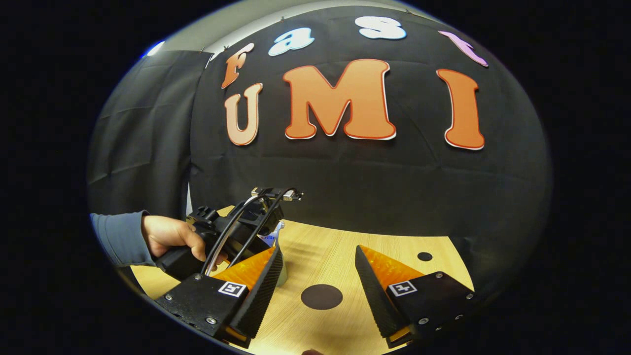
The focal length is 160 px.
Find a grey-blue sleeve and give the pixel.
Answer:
[118,237]

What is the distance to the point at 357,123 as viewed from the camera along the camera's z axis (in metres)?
0.411

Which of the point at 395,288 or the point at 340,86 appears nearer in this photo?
the point at 395,288

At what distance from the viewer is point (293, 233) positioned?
0.586 meters

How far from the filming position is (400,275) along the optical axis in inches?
3.09

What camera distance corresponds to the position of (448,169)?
13.41 inches

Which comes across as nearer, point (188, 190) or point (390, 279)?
point (390, 279)

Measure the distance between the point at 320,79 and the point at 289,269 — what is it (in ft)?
2.192

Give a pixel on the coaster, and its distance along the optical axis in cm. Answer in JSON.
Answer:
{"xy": [321, 296], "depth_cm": 27.5}

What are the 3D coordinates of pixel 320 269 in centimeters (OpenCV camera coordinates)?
(1.0, 28.1, 37.8)

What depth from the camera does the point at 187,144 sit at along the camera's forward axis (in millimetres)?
679

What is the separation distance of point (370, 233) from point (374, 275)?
1.662 feet

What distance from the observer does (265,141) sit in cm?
59.9

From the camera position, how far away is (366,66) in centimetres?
32.8

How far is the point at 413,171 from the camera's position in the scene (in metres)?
0.397

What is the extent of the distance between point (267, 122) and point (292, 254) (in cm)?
55.6

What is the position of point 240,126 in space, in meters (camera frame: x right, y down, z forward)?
(-0.371, -0.302, 0.661)

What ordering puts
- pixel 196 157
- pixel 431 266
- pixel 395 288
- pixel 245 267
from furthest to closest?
pixel 196 157, pixel 431 266, pixel 245 267, pixel 395 288

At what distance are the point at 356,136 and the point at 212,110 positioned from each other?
2.712 ft
